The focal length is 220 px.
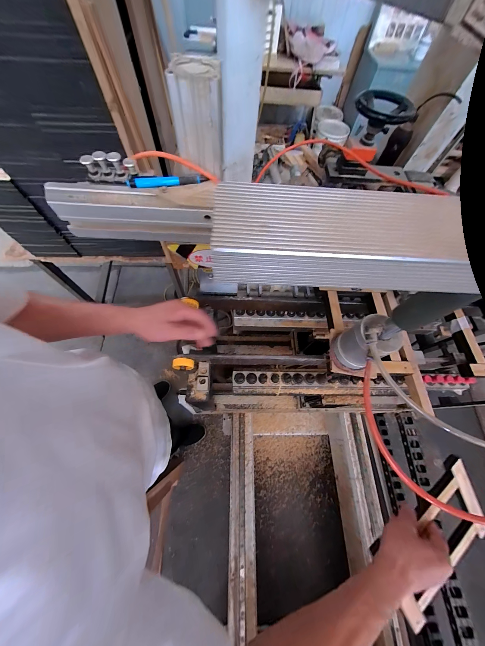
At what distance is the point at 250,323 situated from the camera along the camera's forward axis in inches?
27.72

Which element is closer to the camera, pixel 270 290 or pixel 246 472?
pixel 270 290

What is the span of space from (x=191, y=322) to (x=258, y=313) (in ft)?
1.151

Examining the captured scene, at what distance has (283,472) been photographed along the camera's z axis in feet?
4.275

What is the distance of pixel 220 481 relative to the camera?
49.11 inches

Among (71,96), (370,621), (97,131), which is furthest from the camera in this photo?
(97,131)

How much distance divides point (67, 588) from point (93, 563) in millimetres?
21

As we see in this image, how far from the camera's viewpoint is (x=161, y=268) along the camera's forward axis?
194.4 cm

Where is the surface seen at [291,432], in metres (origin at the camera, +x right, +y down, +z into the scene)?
(0.299, 0.671, 1.328)

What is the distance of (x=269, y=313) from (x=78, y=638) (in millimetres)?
634

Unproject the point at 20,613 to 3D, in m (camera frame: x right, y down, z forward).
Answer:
(-0.134, 0.175, 0.131)

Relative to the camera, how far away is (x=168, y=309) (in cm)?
36.0

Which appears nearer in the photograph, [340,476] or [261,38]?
[261,38]

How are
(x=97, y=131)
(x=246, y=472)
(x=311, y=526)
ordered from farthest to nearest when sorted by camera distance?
1. (x=311, y=526)
2. (x=246, y=472)
3. (x=97, y=131)

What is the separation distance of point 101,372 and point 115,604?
0.767 feet

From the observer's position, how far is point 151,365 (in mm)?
1537

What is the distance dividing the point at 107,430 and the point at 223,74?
0.902 metres

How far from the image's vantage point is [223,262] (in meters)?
0.470

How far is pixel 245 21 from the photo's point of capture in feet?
1.711

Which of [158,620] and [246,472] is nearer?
[158,620]

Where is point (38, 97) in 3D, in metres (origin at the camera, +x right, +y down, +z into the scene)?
(-0.488, -0.540, 0.519)

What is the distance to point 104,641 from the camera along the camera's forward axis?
0.158m

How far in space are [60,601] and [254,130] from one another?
1.097 m
